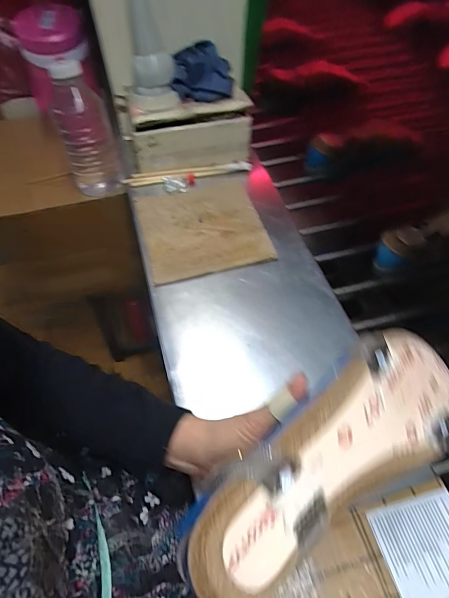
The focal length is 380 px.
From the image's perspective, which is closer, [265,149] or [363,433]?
[363,433]

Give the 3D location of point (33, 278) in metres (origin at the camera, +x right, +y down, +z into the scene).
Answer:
(-0.442, -0.047, 0.879)

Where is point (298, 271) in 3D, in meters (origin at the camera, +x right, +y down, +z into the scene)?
(0.104, -0.038, 0.530)

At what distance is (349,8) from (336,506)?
43.48 inches

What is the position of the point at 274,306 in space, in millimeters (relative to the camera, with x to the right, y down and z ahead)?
(65, 10, 492)

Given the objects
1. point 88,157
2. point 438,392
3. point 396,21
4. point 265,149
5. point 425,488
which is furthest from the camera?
point 396,21

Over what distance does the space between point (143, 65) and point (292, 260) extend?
0.378 m

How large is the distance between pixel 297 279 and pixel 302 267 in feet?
0.079

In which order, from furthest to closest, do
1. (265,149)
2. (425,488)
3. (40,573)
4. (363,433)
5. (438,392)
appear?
(265,149), (425,488), (438,392), (363,433), (40,573)

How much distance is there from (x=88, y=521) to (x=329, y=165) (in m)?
0.668

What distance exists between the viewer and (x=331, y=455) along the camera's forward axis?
0.755 ft

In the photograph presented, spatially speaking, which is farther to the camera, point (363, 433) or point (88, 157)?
point (88, 157)

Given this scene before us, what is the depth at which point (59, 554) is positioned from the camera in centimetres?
22.4

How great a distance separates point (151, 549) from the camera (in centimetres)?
36.7

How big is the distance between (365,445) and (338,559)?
167 mm

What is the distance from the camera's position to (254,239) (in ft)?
1.831

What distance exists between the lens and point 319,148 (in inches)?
27.55

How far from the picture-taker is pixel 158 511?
15.29 inches

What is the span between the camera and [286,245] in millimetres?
562

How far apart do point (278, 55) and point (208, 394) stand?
874 millimetres

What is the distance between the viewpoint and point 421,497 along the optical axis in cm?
36.0

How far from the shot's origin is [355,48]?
107.7cm

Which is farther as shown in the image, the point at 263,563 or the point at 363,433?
the point at 363,433
